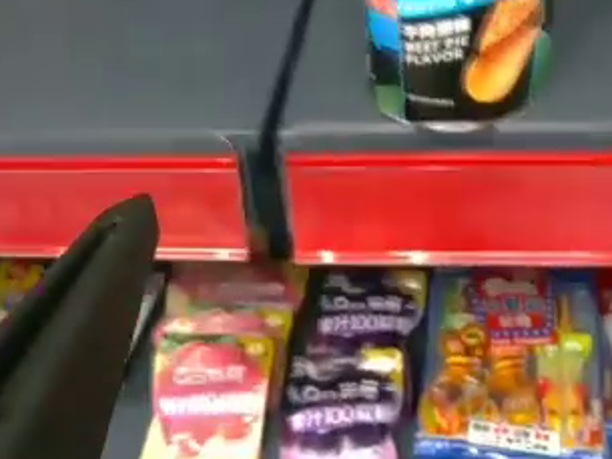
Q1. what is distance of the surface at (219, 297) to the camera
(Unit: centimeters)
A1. 66.1 cm

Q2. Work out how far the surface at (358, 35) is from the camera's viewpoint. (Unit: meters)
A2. 0.266 m

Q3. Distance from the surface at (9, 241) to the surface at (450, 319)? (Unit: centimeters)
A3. 41.2 cm

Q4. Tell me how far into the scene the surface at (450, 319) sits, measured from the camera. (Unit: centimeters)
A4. 58.5 cm

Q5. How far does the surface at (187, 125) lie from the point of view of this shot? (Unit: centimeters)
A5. 24.1 cm

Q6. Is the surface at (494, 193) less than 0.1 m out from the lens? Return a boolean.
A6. false

